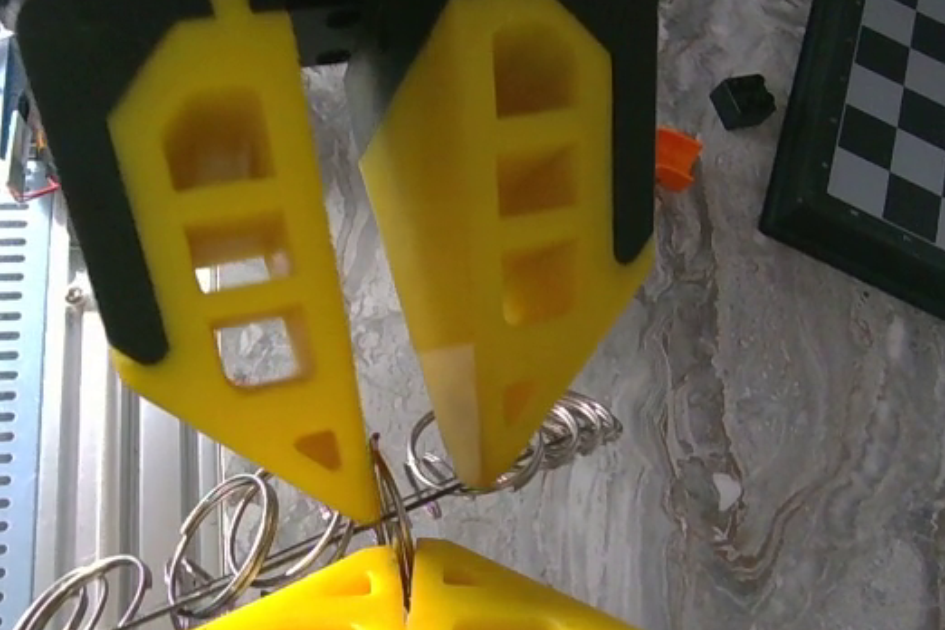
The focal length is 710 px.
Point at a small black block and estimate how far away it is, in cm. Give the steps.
Location: (743, 100)
Edges: (718, 113), (766, 89)
Span in pixels = √((766 - 718)² + (113 - 89)²) = 54 px
True span ≈ 3.6 cm
Distance from the camera = focal length × true span / span in pixels = 710 × 3.6 / 54 = 47.3 cm
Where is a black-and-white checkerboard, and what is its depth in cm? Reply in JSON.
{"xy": [904, 158], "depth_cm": 47.9}
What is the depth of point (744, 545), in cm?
40.9
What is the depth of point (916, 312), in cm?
48.8
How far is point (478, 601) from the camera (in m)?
0.075
